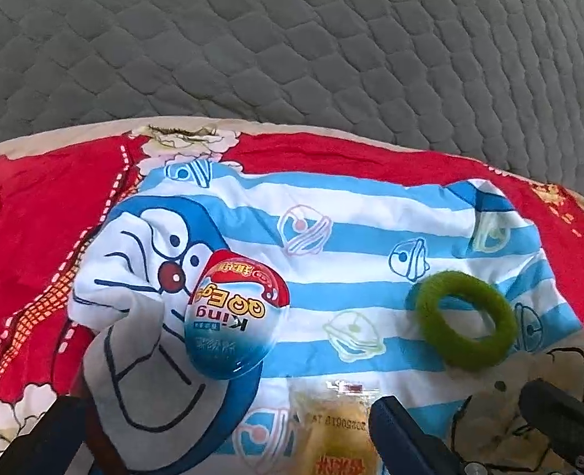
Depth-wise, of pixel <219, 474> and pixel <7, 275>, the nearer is pixel <219, 474>.
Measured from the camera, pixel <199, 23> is 13 in away.
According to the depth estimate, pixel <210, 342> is 6 in from the camera.
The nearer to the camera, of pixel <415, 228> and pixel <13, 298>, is pixel <13, 298>.
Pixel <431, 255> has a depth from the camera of 10 in.
